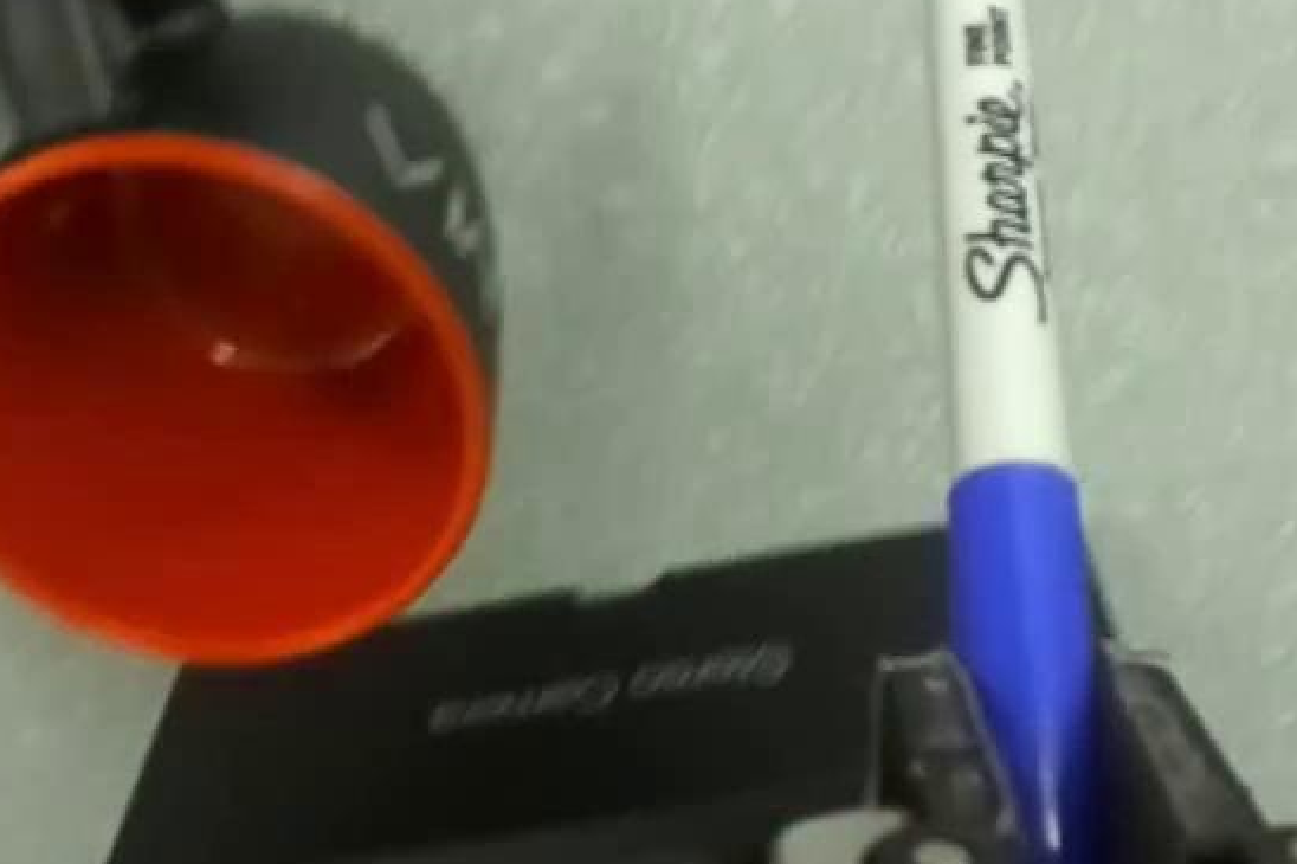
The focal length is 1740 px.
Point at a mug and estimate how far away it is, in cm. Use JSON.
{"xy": [192, 313], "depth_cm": 31.8}
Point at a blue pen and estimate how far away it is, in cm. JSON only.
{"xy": [1014, 503], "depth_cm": 16.8}
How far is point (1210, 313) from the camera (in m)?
0.347
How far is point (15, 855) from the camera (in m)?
0.431
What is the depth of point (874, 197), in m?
0.332
